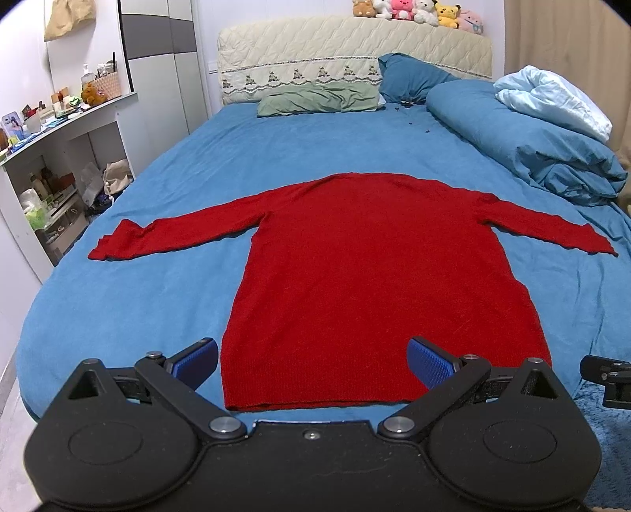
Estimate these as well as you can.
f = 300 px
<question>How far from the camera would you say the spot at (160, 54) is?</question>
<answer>100.6 centimetres</answer>
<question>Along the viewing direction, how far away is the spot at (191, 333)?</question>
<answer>36.0 centimetres</answer>
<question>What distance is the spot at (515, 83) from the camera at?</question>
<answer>65.7 centimetres</answer>
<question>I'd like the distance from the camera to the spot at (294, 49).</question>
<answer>135.9 centimetres</answer>
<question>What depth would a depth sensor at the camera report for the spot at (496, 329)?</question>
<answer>32.5 centimetres</answer>
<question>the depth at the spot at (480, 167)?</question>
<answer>68.7 centimetres</answer>
